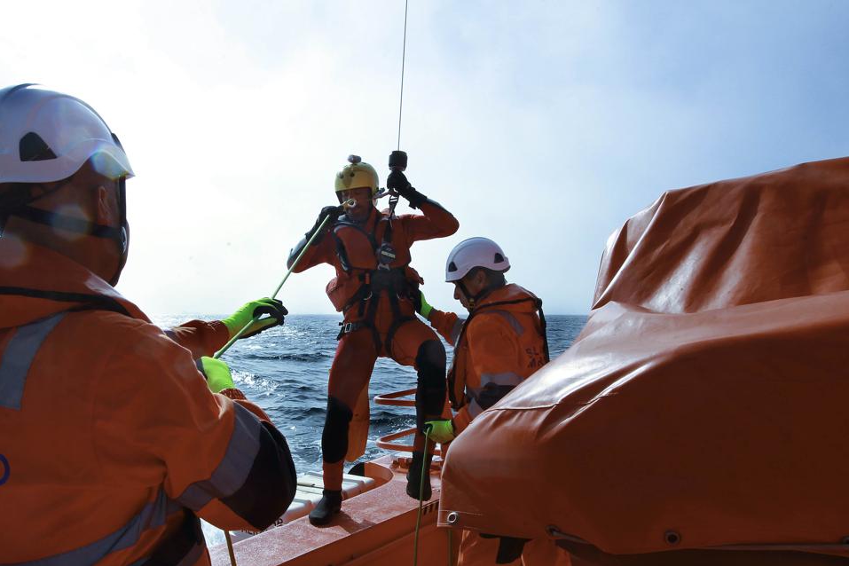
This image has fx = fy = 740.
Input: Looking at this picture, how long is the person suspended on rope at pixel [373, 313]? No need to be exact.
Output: about 5 feet
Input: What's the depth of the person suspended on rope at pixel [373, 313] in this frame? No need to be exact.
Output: about 11 feet
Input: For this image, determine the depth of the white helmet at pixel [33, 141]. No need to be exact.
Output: about 4 feet
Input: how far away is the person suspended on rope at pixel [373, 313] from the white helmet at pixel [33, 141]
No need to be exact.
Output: about 8 feet
